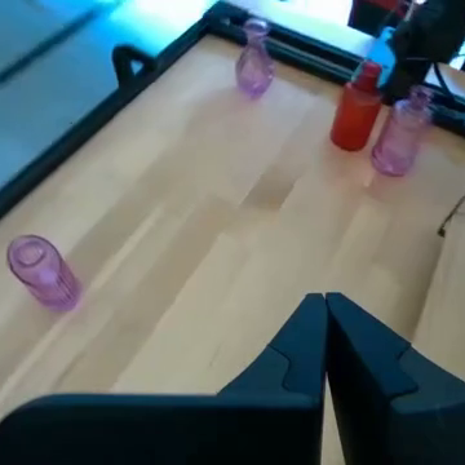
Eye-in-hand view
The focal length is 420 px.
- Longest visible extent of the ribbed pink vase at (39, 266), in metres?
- 0.091 m
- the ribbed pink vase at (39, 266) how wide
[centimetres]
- 4.2 cm
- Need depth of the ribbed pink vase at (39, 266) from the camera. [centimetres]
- 40.1 cm
